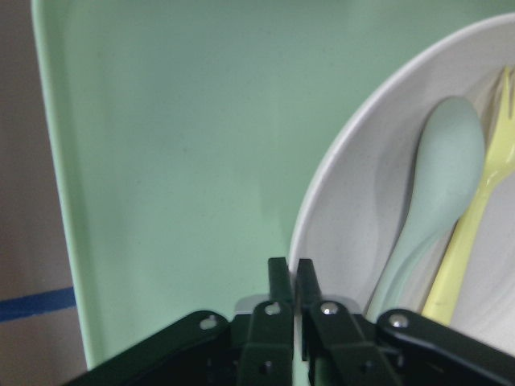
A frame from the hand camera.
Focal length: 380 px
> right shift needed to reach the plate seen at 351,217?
yep
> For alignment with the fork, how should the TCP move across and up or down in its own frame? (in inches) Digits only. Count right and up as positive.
+4.2, +1.9
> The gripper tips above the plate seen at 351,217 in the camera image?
nope
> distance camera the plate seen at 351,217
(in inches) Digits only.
6.9
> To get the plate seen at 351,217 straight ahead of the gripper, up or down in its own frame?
up
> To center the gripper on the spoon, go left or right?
right
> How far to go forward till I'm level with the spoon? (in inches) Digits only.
0.9
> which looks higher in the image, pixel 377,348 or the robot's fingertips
the robot's fingertips
